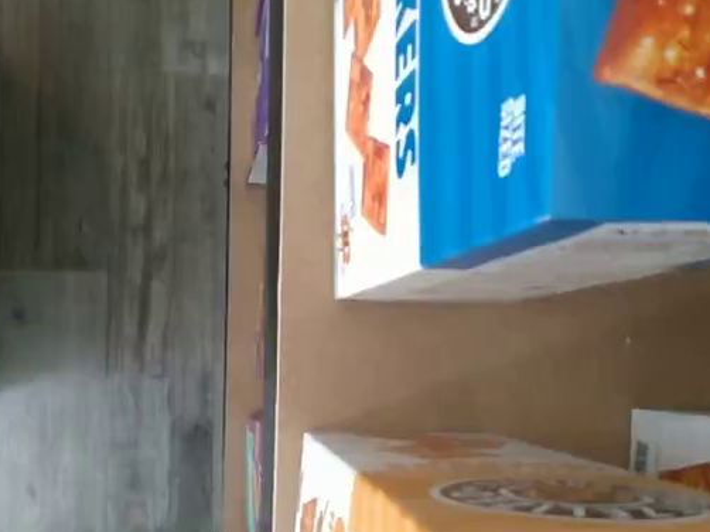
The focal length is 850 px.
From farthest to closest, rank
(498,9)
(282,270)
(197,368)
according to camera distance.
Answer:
(197,368), (282,270), (498,9)

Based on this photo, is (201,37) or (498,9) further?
(201,37)

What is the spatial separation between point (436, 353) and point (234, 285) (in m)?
0.66

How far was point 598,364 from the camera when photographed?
353 mm

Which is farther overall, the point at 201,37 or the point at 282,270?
the point at 201,37

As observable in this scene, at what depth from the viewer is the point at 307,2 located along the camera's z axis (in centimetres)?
34.6

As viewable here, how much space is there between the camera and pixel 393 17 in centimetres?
23.7

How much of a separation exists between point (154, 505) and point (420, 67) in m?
0.90

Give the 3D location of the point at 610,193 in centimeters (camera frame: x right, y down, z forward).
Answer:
(3.9, -1.1, 12.9)

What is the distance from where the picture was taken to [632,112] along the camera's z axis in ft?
0.42

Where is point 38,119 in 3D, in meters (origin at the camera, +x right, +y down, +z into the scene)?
(-0.375, -0.173, 1.035)

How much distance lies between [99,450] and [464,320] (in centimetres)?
76.6

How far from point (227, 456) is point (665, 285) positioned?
2.274 ft

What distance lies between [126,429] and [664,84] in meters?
0.96

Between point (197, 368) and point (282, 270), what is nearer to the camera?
point (282, 270)

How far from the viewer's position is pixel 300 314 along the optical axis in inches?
13.06

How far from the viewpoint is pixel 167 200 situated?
3.447 ft

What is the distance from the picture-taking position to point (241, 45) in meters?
1.01

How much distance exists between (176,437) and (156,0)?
536mm

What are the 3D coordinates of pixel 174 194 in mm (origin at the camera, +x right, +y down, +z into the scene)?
(-220, -87, 1053)

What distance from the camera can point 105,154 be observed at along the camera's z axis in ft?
3.42

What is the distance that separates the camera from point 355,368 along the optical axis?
334mm

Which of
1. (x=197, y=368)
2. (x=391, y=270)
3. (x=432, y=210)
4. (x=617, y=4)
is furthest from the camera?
(x=197, y=368)
